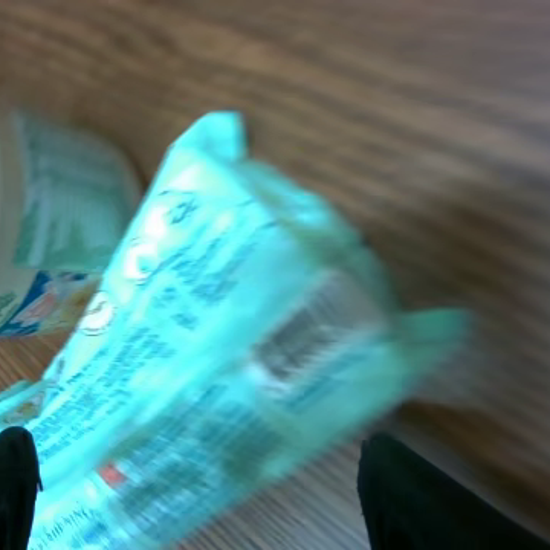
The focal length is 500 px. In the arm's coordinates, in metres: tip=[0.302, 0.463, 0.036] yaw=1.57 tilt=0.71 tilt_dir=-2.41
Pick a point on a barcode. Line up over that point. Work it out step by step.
Barcode: pixel (336, 313)
Spot straight below the gripper: (239, 436)
Error right in the image ≈ 0.023 m
Error up in the image ≈ 0.027 m
Image right, in the arm's axes = (cos(yaw), sin(yaw)) = (cos(1.57), sin(1.57)) = (0.001, 1.000)
Image up, in the arm's axes = (-sin(yaw), cos(yaw)) = (-1.000, 0.001)
Move = error right * image right + error up * image up = 0.023 * (0.001, 1.000) + 0.027 * (-1.000, 0.001) = (-0.027, 0.023) m
Goal = tip + move = (0.302, 0.463) + (-0.027, 0.023) = (0.275, 0.486) m
Length of the move = sqrt((-0.027)^2 + 0.023^2) = 0.035 m
Lined up already (within 0.02 m)? 0.035 >= 0.02, so no
